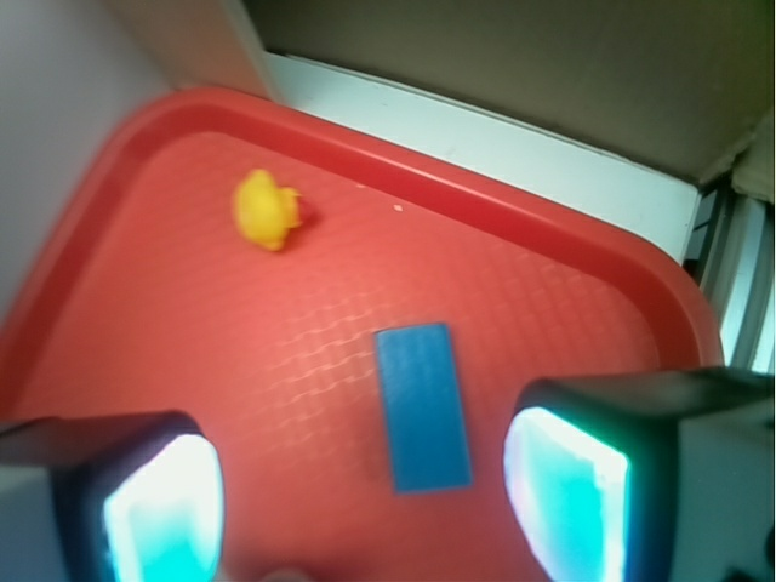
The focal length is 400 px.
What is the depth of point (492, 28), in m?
0.15
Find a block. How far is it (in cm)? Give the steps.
Position in the image: (423, 408)
Opposite edges: (412, 326), (434, 492)
Size in the image = sqrt((434 - 412)^2 + (492 - 326)^2) = 167 px
Physical size ≈ 6.2 cm
Depth = focal length * physical size / size in the image = 400 * 6.2 / 167 = 14.9 cm
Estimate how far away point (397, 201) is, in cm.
18.6
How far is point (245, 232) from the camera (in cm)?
17.6
